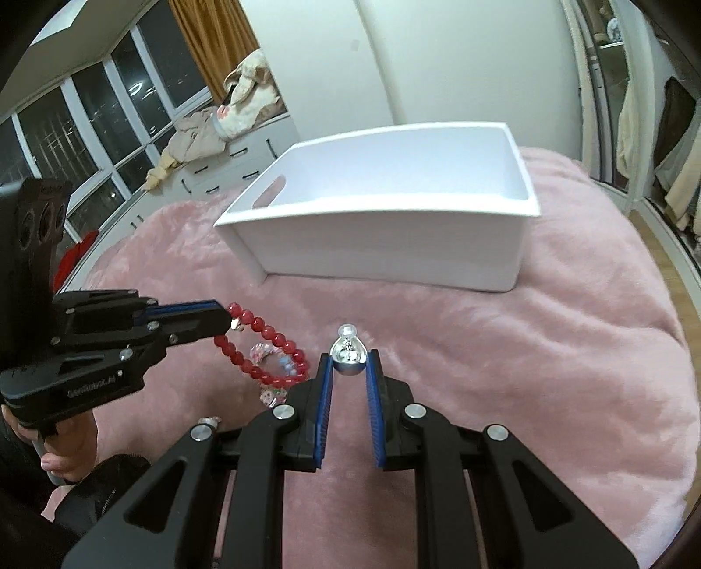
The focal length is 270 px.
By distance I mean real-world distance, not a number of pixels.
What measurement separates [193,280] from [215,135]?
1.341 metres

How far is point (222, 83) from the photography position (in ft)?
4.335

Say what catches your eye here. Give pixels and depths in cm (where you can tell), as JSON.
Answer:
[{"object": "red glass-bead bracelet", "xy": [279, 340]}, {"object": "smooth silver metal bell charm", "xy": [348, 357], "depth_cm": 12.7}]

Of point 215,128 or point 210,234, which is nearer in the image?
point 210,234

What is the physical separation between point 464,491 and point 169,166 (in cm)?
206.7

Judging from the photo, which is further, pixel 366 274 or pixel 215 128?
pixel 215 128

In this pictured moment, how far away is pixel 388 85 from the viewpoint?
81.5 centimetres

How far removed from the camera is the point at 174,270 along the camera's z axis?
427 mm

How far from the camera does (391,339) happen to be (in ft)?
0.712

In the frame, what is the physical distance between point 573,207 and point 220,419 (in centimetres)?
44.0

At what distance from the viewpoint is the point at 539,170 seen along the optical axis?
28.8 centimetres

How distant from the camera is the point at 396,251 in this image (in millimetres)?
214

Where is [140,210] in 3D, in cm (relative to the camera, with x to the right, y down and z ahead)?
(-154.8, -59.1, 147.6)

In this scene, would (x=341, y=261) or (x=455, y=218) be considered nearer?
(x=455, y=218)

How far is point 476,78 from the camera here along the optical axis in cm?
71.1

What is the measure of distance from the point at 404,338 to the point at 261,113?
4.681 feet

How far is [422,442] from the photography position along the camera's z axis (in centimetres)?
6.7

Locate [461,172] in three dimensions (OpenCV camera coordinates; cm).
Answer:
(13.3, -14.2, 28.1)
